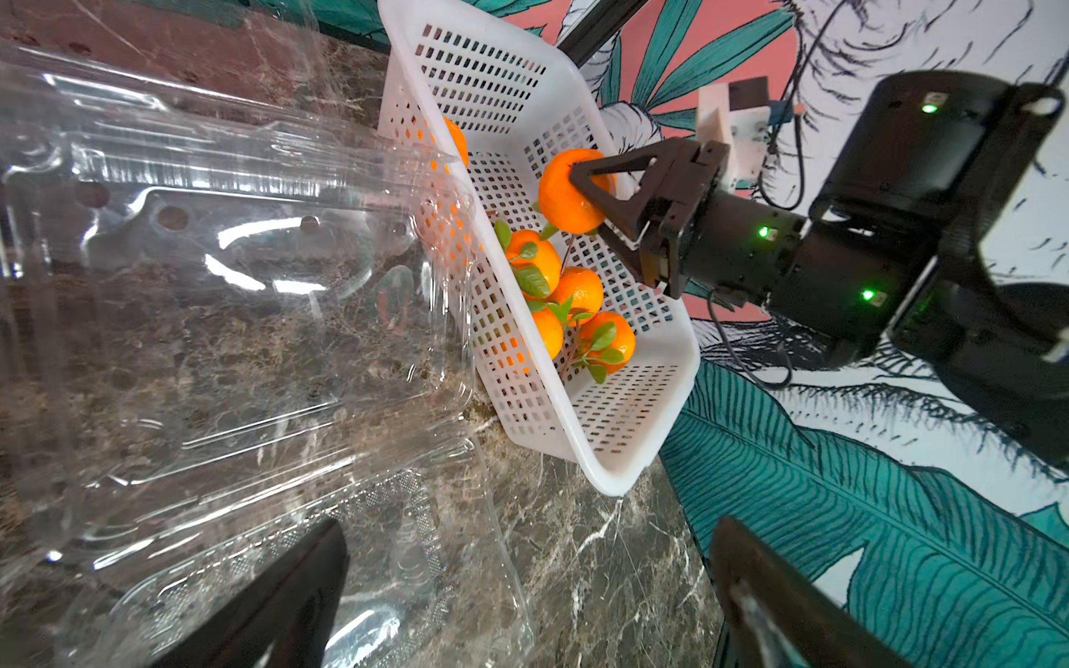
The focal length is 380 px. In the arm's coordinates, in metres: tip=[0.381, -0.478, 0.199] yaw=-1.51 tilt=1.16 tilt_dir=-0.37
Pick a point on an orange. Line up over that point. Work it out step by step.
Orange: pixel (580, 284)
Where the gripper would land: (302, 546)
Offset right in the image ~ 0.169 m
Offset up in the image ~ 0.206 m
Image right, in the arm's axes = (cos(yaw), sin(yaw)) = (cos(-1.51), sin(-1.51)) = (0.061, -0.998)
Image up, in the arm's axes = (-sin(yaw), cos(yaw)) = (0.998, 0.061)
Move = offset right * image right + offset up * image up = 0.169 * (0.061, -0.998) + 0.206 * (0.998, 0.061) = (0.216, -0.156) m
New position = tip + move = (0.381, -0.478) + (0.216, -0.156) = (0.597, -0.634) m
Distance to move = sqrt(0.216**2 + (-0.156)**2) = 0.266 m
Already lined up (within 0.02 m)? 0.266 >= 0.02, so no
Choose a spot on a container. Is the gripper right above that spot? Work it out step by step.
Container: pixel (239, 377)
Where the gripper would land: (302, 546)
Offset right in the image ~ -0.054 m
Offset up in the image ~ 0.076 m
Image right, in the arm's axes = (cos(yaw), sin(yaw)) = (cos(-1.51), sin(-1.51)) = (0.061, -0.998)
Image up, in the arm's axes = (-sin(yaw), cos(yaw)) = (0.998, 0.061)
Move = offset right * image right + offset up * image up = -0.054 * (0.061, -0.998) + 0.076 * (0.998, 0.061) = (0.073, 0.059) m
New position = tip + move = (0.381, -0.478) + (0.073, 0.059) = (0.454, -0.419) m
Distance to move = sqrt(0.073**2 + 0.059**2) = 0.094 m
Lined up (within 0.02 m)? 0.094 >= 0.02, so no
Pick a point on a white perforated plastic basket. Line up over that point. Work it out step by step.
White perforated plastic basket: pixel (473, 68)
Where the gripper would land: (302, 546)
Offset right in the image ~ 0.022 m
Offset up in the image ~ 0.352 m
Image right, in the arm's axes = (cos(yaw), sin(yaw)) = (cos(-1.51), sin(-1.51)) = (0.061, -0.998)
Image up, in the arm's axes = (-sin(yaw), cos(yaw)) = (0.998, 0.061)
Move = offset right * image right + offset up * image up = 0.022 * (0.061, -0.998) + 0.352 * (0.998, 0.061) = (0.353, 0.000) m
New position = tip + move = (0.381, -0.478) + (0.353, 0.000) = (0.734, -0.478) m
Distance to move = sqrt(0.353**2 + 0.000**2) = 0.353 m
Already lined up (within 0.02 m)? 0.353 >= 0.02, so no
